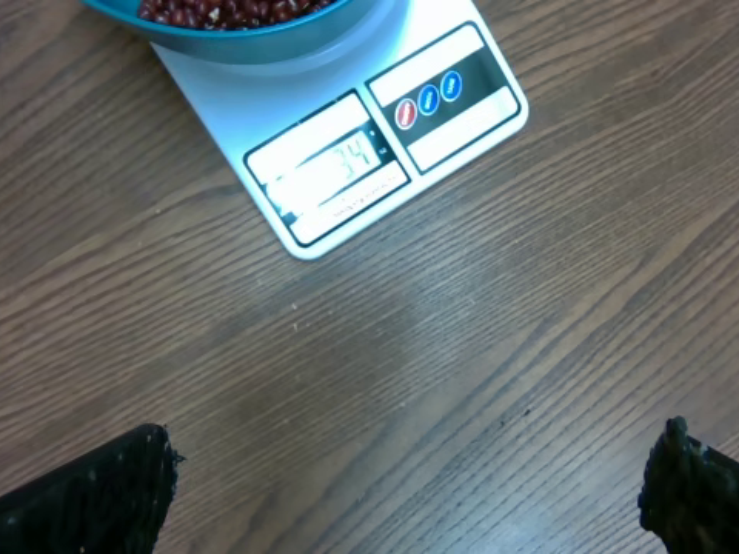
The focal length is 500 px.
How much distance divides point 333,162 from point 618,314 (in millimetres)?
184

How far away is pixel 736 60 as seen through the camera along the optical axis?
0.28 m

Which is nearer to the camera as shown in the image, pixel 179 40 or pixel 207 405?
pixel 179 40

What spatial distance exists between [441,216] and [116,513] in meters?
0.22

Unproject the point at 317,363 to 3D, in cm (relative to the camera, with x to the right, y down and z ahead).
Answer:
(-2.7, 4.7, 27.7)

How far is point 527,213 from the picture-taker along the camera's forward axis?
0.28 metres

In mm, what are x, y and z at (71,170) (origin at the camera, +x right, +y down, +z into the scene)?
(-155, -56, 277)

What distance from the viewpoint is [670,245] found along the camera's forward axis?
11.07 inches

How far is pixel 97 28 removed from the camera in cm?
27.9

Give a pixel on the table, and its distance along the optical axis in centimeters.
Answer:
(619, 277), 28.0 centimeters

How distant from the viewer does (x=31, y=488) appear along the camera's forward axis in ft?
0.23

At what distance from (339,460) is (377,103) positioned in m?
0.19

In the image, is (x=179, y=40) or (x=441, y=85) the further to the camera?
(x=441, y=85)

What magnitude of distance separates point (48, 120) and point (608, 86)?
0.31 meters

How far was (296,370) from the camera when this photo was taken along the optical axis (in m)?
0.28

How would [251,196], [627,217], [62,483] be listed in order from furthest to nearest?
[627,217]
[251,196]
[62,483]

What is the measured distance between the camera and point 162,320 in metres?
0.28

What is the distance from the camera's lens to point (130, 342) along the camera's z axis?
10.84 inches
